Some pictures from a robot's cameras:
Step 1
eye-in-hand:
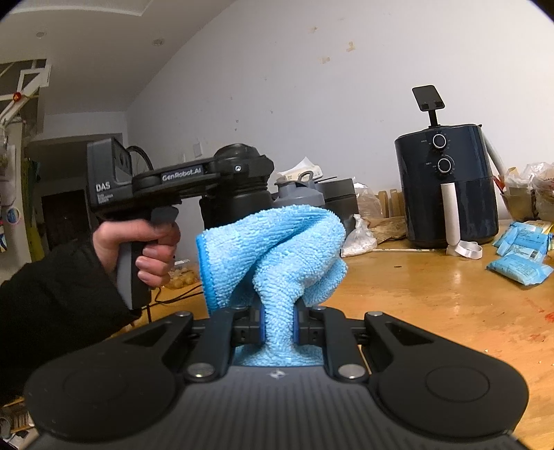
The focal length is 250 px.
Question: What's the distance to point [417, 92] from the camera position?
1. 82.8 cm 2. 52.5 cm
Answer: 2

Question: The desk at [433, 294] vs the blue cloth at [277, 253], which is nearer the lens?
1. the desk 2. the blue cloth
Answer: 2

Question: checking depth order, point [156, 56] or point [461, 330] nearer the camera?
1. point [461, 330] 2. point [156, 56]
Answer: 1

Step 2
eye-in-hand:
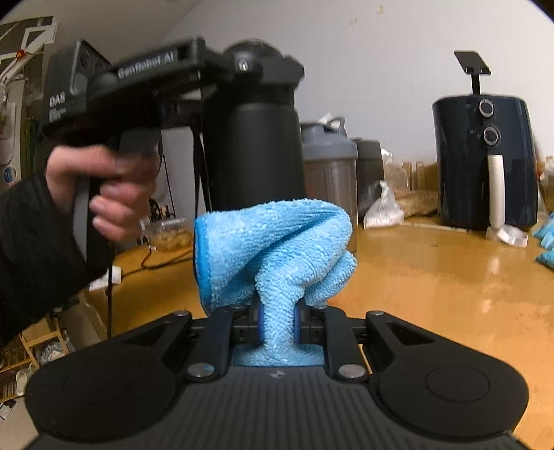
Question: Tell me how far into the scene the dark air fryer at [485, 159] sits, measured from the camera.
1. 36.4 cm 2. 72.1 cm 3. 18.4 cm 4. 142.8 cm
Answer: 1

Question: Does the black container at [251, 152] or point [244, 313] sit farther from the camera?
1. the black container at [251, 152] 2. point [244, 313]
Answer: 1

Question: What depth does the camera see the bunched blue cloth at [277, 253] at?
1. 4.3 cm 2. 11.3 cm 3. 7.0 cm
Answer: 2

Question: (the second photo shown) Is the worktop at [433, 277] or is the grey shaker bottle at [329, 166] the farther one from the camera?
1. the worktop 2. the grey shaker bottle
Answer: 2

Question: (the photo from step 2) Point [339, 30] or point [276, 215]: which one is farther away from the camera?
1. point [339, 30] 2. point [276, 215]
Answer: 1

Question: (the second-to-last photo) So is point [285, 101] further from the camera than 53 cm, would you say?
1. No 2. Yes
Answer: 2

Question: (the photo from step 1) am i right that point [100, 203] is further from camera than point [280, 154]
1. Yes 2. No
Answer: 2

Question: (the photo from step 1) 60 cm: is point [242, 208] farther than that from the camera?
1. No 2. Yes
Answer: 1

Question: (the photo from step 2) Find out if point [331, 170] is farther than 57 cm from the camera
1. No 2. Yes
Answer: 1

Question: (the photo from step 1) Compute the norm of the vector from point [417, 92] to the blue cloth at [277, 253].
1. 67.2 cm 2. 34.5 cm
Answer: 1

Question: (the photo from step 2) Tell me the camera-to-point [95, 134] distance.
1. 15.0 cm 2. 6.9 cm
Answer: 1

